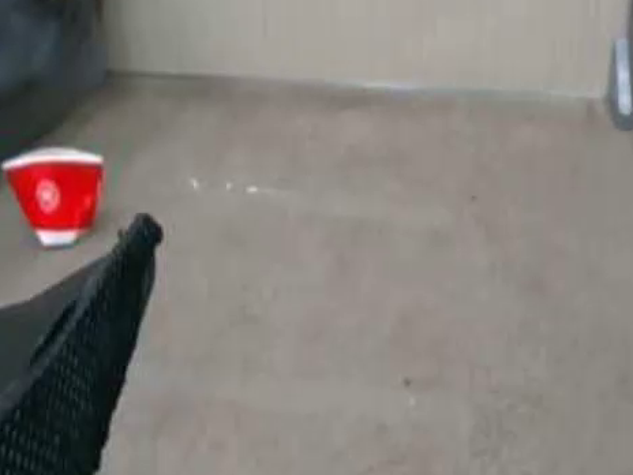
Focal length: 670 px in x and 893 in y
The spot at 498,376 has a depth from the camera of 81 centimeters.
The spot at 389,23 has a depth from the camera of 149 centimeters.
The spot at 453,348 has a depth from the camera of 85 centimeters.
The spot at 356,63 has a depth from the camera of 154 centimeters.
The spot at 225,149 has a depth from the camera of 135 centimeters.
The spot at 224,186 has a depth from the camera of 123 centimeters.
